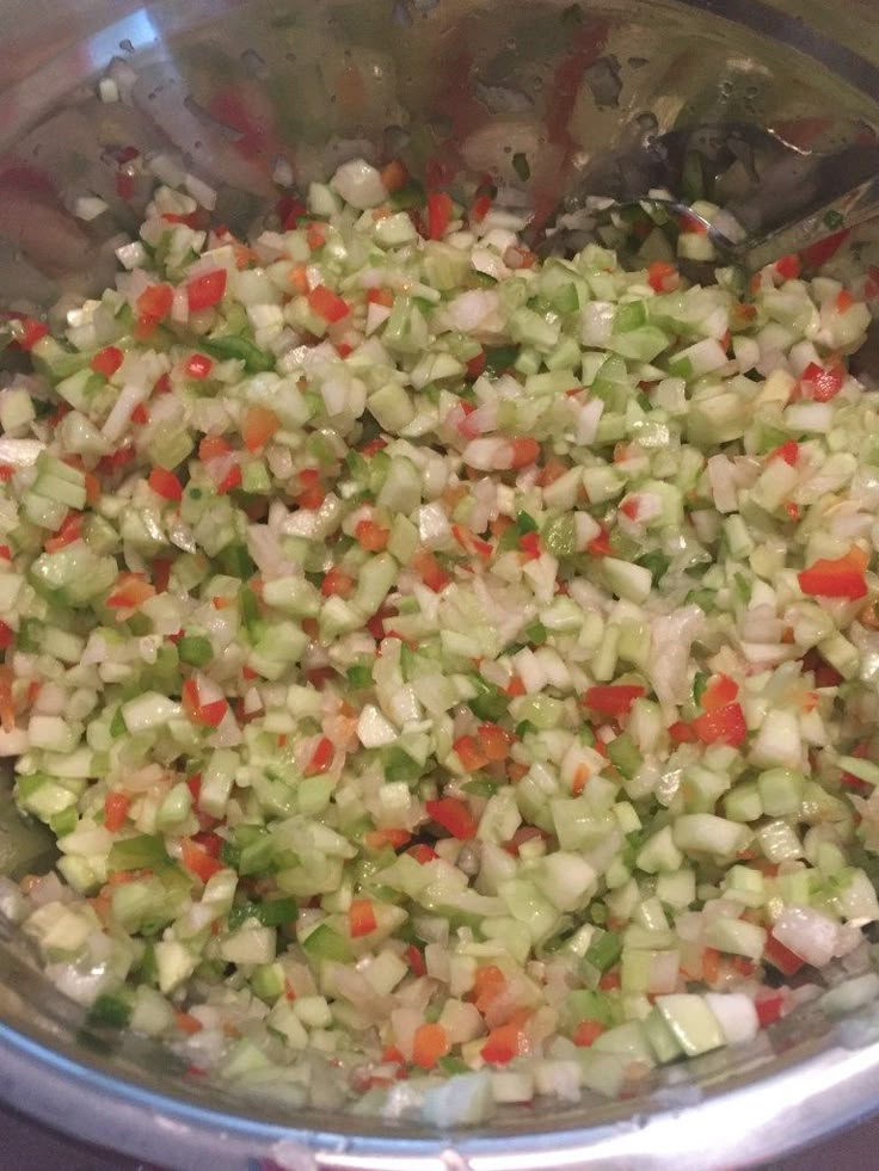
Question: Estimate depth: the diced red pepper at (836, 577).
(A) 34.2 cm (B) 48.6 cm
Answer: (A)

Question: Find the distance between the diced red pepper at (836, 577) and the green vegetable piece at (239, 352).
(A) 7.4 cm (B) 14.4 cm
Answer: (B)

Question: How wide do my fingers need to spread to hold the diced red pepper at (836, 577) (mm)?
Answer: 8 mm

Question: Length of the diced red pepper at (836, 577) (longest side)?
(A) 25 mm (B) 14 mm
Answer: (B)

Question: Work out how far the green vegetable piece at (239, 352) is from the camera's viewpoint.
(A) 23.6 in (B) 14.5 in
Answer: (B)

